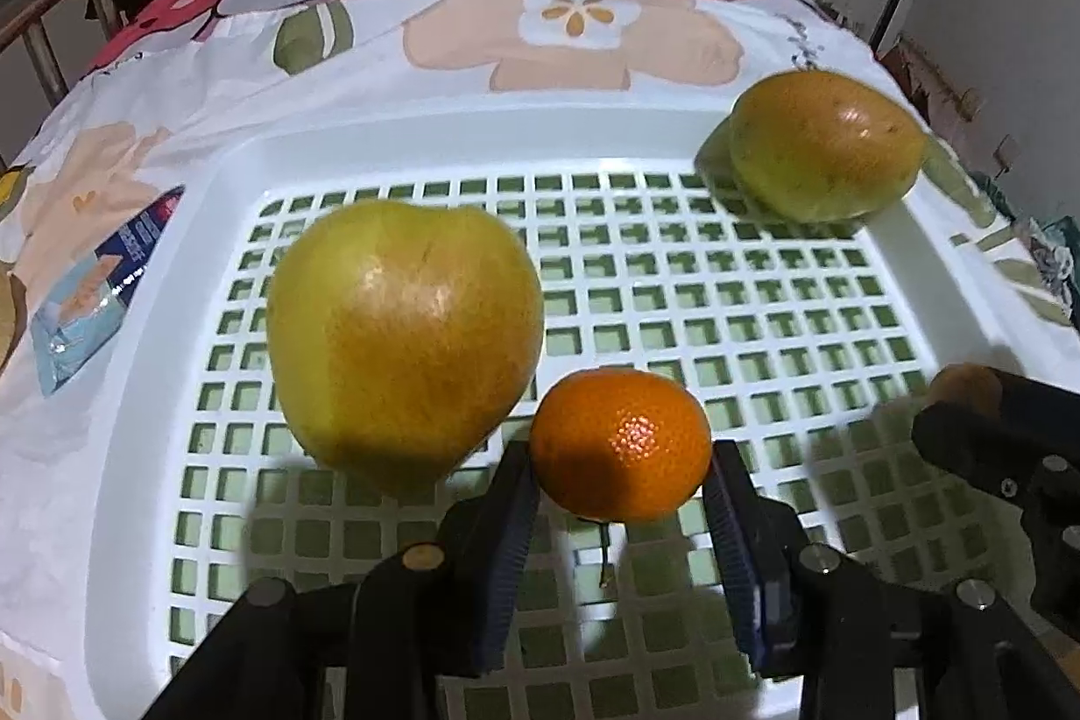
The orange tangerine vs the mango: smaller in real life is the orange tangerine.
In this photo, the way the small brown kiwi must go, left or right, to reach the yellow-green apple is left.
versus the mango, the yellow-green apple in camera depth: closer
toward the orange tangerine, the camera-relative depth direction for the mango: closer
With the small brown kiwi as the reference, the orange tangerine lies to the left in the picture.
